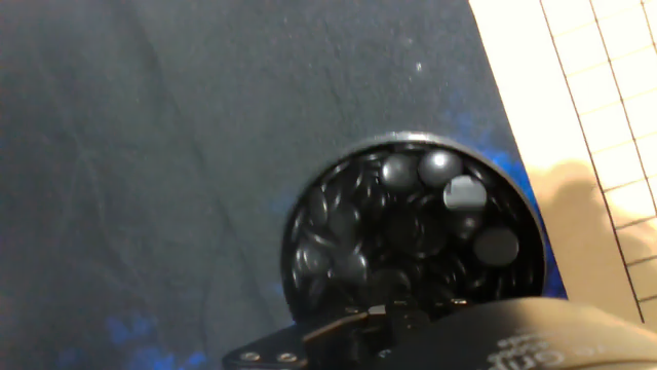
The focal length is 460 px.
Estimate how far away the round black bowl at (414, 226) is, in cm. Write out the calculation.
True size ≈ 12.2 cm
Edges: (286, 228), (538, 222)
Apparent size = √((538 - 286)² + (228 - 222)²) = 252 px
Depth = focal length · true size / apparent size = 460 · 12.2 / 252 = 22.3 cm
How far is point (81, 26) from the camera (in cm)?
28.4
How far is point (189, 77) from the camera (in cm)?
28.0
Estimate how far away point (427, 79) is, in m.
0.263
